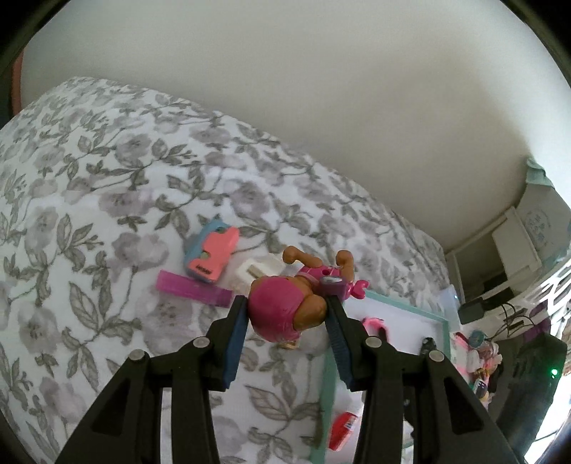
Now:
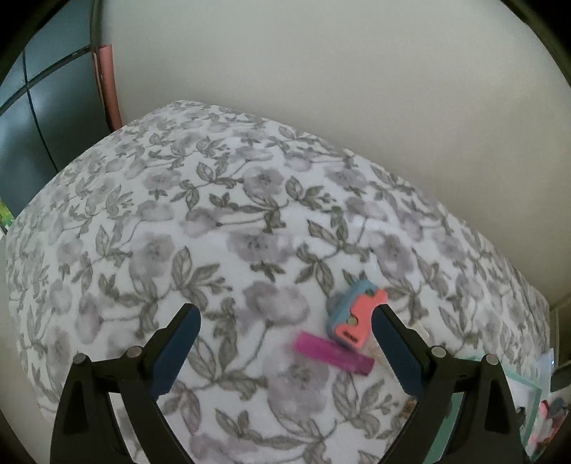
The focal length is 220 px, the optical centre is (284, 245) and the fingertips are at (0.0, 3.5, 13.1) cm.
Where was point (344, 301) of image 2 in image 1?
[197, 240]
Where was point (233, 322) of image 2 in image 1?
[106, 272]
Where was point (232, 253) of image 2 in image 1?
[103, 212]
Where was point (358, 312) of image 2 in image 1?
[209, 247]
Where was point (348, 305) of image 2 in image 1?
[200, 242]
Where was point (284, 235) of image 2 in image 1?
[146, 190]
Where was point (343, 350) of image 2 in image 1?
[202, 285]
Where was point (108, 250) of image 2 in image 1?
[8, 233]
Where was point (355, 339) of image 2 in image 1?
[208, 271]
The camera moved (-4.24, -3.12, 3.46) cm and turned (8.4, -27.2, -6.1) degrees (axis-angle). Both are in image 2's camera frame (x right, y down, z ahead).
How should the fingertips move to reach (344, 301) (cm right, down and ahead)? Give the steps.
In image 1: (197, 240)
Lens distortion: too large to triangulate
Depth ≈ 20.9 cm
Right of the camera ≈ 6.0 cm
Down from the camera ≈ 5.6 cm
Offset = (right, down, depth) - fingertips = (6.0, 5.6, 20.9) - (0.0, 3.5, 13.1) = (6.0, 2.1, 7.8) cm
Would closing now pinch that exact spot? no
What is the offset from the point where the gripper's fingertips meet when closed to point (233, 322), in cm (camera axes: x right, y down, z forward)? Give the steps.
In image 1: (106, 272)
Lens distortion: too large to triangulate
Depth ≈ 20.1 cm
Right of the camera ≈ -5.0 cm
Down from the camera ≈ 7.5 cm
Offset = (right, down, depth) - fingertips = (-5.0, 7.5, 20.1) - (0.0, 3.5, 13.1) = (-5.0, 4.0, 7.0) cm
Would closing now pinch that exact spot? no
